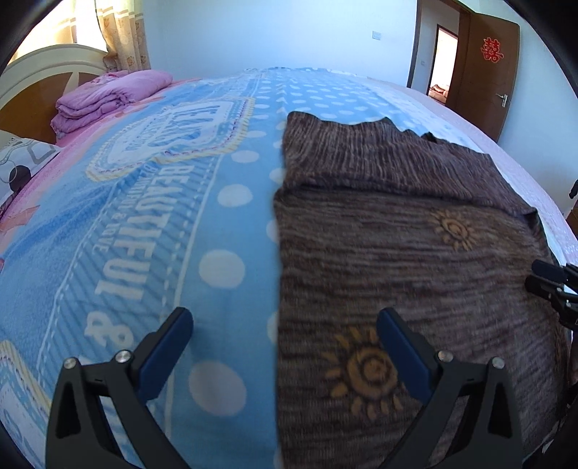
(1) Find the blue dotted blanket and give the pixel.
Solution: (224, 217)
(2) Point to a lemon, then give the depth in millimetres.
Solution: no lemon in view
